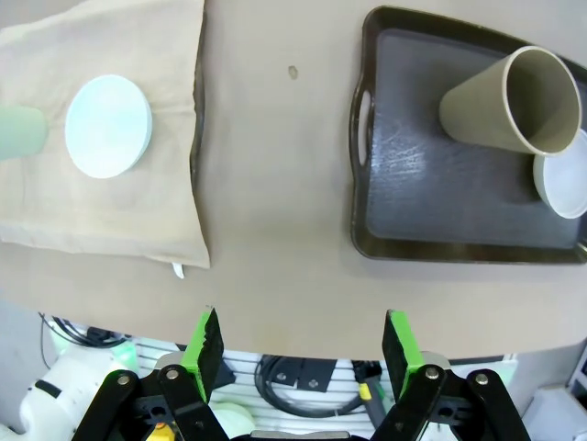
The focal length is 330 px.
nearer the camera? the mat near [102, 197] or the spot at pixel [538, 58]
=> It looks like the spot at pixel [538, 58] is nearer.
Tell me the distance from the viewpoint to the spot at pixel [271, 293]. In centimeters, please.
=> 40.7 centimeters.
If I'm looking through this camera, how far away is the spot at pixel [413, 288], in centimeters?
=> 40.1 centimeters from the camera.
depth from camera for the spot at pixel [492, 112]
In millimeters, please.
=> Around 215 millimeters.
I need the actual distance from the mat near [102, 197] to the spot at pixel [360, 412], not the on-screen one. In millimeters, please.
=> Looks like 627 millimeters.
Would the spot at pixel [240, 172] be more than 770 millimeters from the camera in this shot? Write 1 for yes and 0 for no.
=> 0
